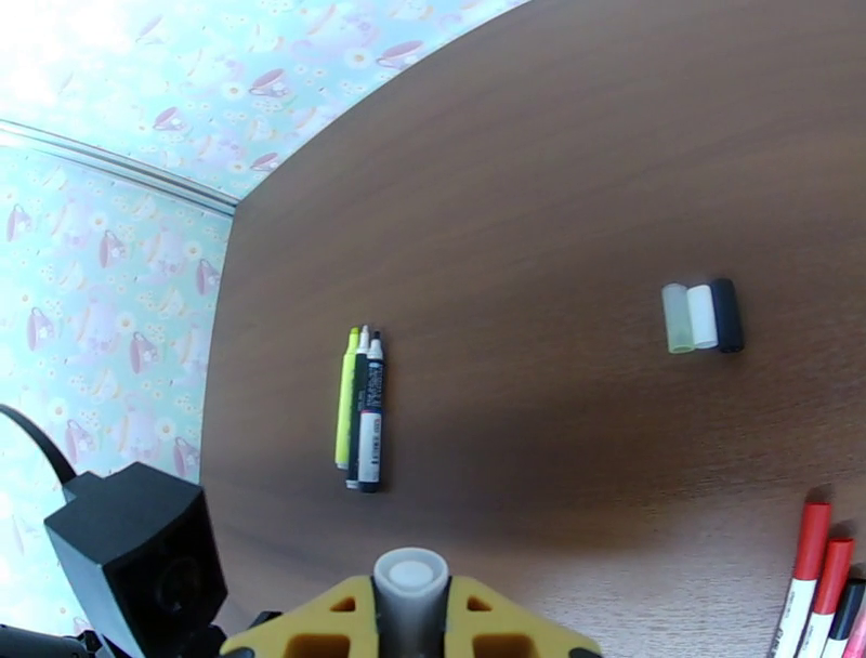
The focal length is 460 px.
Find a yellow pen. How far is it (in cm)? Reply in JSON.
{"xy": [346, 382], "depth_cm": 39.2}
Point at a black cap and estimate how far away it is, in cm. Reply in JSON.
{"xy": [725, 306], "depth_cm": 19.6}
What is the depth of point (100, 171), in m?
0.573
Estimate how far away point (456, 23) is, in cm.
42.4
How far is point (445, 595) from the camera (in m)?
0.080
